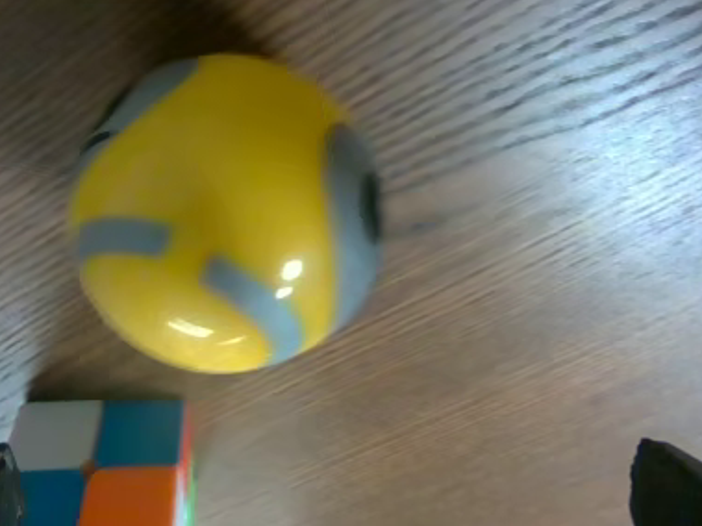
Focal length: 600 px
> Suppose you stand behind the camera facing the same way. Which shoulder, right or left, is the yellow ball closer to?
Left.
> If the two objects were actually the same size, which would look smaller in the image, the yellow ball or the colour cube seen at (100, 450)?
The colour cube.
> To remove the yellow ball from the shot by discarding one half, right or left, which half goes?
Left.
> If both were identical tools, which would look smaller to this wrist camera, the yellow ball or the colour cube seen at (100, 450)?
The colour cube.
